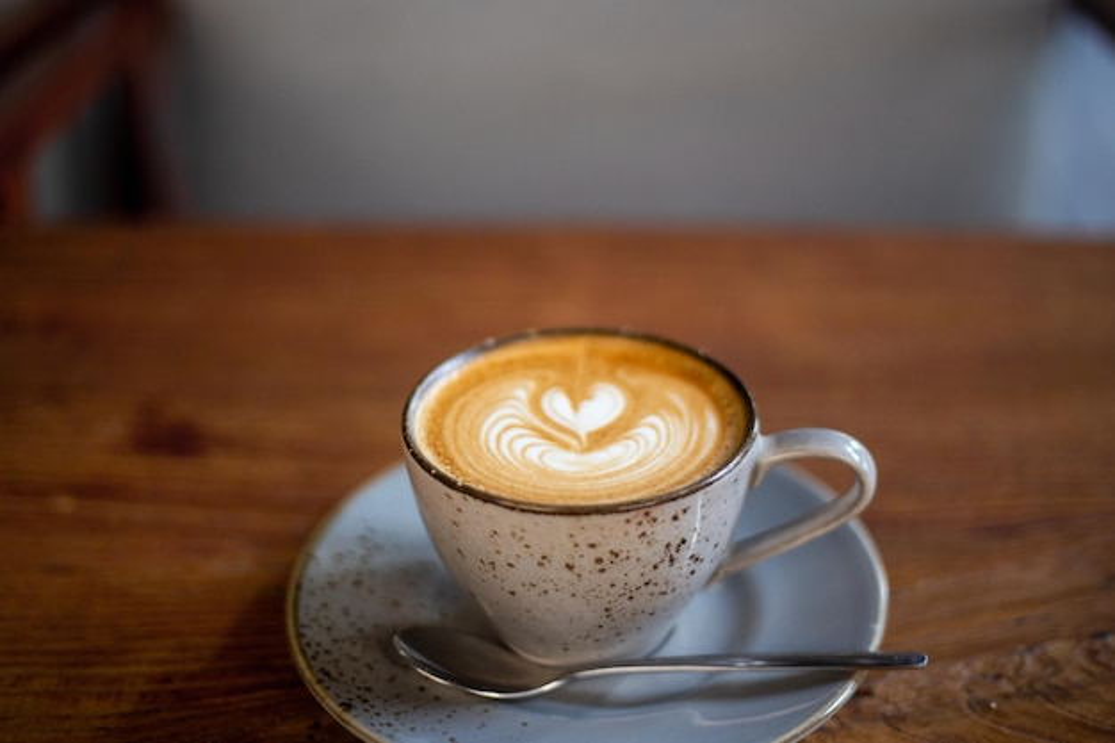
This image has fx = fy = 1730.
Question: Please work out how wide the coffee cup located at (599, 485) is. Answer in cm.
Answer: It measures about 8.3 centimeters.

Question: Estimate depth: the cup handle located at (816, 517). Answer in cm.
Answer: It's roughly 45.1 centimeters from the lens.

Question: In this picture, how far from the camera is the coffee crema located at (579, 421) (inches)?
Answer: Close to 18.3 inches.

